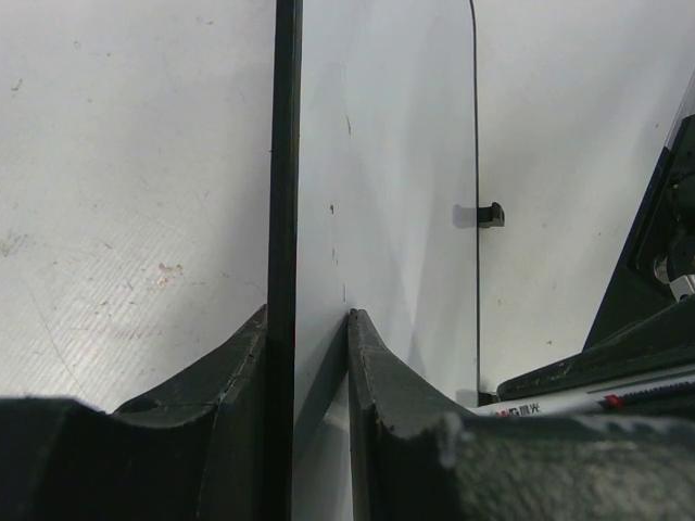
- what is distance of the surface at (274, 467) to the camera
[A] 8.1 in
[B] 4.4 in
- [B] 4.4 in
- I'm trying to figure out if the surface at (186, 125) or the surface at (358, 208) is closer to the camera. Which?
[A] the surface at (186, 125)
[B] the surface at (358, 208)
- [B] the surface at (358, 208)
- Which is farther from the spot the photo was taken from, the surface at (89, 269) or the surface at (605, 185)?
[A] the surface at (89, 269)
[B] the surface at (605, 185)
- [B] the surface at (605, 185)
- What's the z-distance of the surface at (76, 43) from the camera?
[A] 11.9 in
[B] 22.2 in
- [A] 11.9 in
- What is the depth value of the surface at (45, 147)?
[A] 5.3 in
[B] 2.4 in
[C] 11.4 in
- [C] 11.4 in
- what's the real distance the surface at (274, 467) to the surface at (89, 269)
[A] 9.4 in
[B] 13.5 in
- [A] 9.4 in
